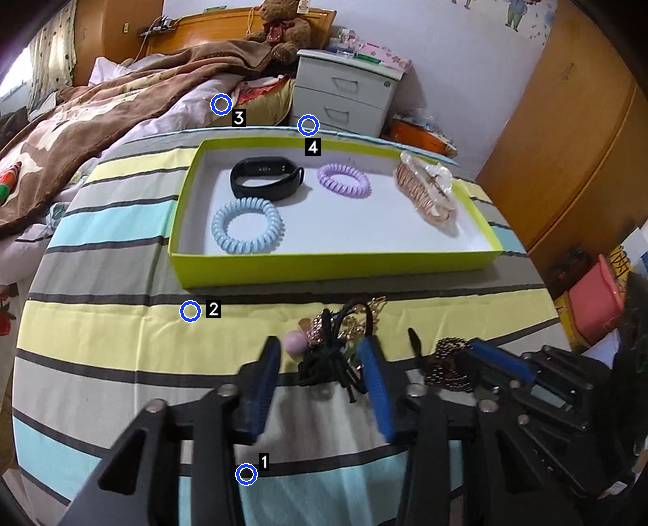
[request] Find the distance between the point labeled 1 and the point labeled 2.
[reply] 10.0 centimetres
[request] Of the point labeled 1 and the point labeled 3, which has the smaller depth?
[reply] The point labeled 1
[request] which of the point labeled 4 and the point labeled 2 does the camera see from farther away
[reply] The point labeled 4
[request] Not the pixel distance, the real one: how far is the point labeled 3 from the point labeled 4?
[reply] 41.3 centimetres
